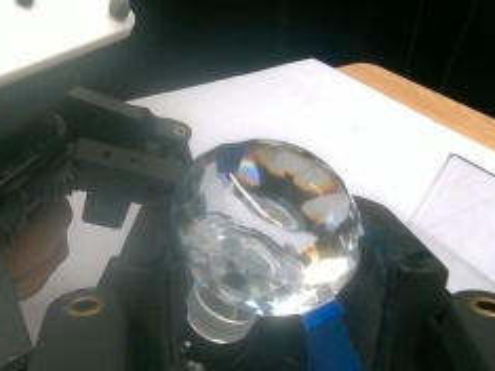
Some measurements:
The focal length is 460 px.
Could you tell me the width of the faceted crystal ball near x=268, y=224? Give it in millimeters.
My estimate is 33 mm.
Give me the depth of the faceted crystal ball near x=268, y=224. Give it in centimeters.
The depth is 7.9 cm.
